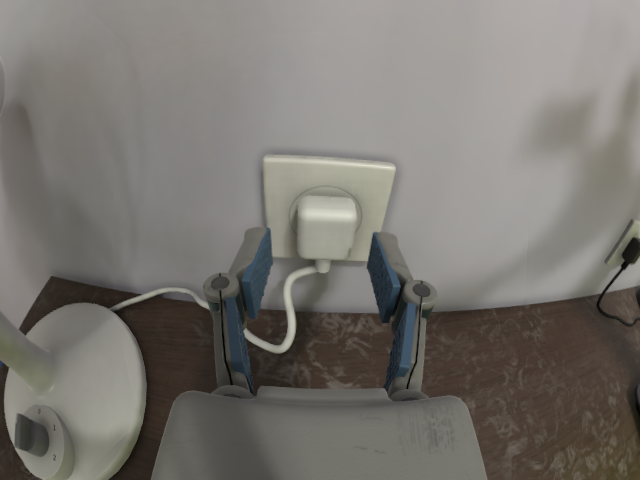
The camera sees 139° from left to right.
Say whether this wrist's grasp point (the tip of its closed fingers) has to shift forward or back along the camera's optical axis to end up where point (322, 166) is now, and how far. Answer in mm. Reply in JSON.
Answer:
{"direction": "forward", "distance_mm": 20}

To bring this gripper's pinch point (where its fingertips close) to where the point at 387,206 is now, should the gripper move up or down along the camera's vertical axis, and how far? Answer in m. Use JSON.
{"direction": "up", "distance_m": 0.035}

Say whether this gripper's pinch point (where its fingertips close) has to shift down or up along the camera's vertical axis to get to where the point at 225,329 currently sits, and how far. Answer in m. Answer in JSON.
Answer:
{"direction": "down", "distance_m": 0.019}

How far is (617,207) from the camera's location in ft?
0.56

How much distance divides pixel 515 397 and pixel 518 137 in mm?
242

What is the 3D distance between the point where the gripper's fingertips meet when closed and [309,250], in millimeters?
32

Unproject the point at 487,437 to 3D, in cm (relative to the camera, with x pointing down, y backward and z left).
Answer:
(17.6, -15.5, -15.0)

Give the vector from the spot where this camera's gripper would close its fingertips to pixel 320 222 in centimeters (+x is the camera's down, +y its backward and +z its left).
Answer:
(-2.1, -1.7, 0.0)

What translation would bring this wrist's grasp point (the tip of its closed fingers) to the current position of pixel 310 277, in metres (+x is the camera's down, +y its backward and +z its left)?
(0.023, -0.098, 0.009)

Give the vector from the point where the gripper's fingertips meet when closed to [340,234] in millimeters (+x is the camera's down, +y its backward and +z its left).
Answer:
(-14, -23, -12)

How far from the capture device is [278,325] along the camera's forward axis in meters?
0.25

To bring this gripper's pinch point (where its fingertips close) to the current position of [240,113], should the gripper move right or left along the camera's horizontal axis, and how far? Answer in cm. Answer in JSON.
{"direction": "left", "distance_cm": 4.8}

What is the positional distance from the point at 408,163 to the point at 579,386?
1.122ft

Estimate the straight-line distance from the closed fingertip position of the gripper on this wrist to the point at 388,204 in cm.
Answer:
7.8

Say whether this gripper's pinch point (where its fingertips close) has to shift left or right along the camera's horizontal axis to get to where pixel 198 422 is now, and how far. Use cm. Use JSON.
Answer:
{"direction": "left", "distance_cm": 2.6}

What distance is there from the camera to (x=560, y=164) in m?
0.15

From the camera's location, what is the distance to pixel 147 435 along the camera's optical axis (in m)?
0.14

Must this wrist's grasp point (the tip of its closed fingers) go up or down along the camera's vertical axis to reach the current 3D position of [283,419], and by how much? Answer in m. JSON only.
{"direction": "down", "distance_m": 0.026}

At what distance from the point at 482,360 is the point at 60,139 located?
44.9cm

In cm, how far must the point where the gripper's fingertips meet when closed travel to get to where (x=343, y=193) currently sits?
5.4
